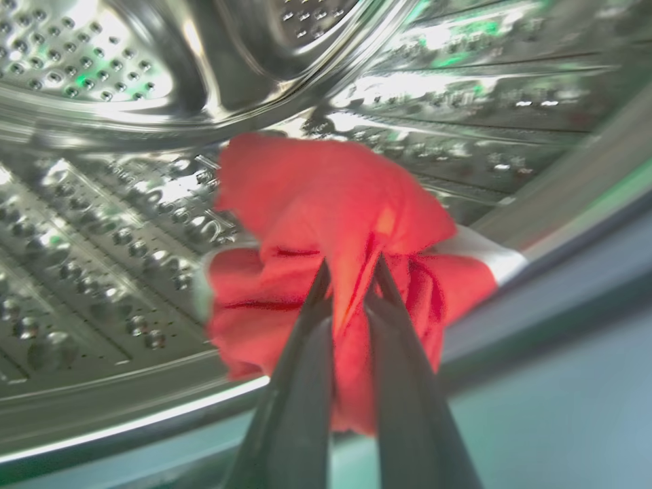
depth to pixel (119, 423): 6.0 inches.
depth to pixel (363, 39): 13.3 inches.
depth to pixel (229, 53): 13.1 inches.
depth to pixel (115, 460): 5.6 inches.
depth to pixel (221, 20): 12.1 inches.
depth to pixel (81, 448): 5.6 inches.
